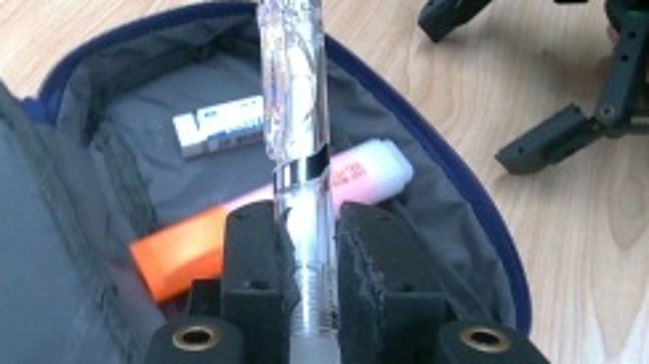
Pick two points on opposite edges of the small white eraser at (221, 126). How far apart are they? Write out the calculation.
Actual size ≈ 2.1 cm
Edges: (216, 104), (226, 148)
Size in the image = √((226 − 216)² + (148 − 104)²) = 45 px
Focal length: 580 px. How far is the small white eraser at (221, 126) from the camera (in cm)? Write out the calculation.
Depth = focal length × actual size / size in the image = 580 × 2.1 / 45 = 27.1 cm
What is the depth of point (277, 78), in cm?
12.1
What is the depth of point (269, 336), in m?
0.082
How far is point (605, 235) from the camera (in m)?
0.265
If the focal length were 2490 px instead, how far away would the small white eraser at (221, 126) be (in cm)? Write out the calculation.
Depth = focal length × actual size / size in the image = 2490 × 2.1 / 45 = 116.2 cm
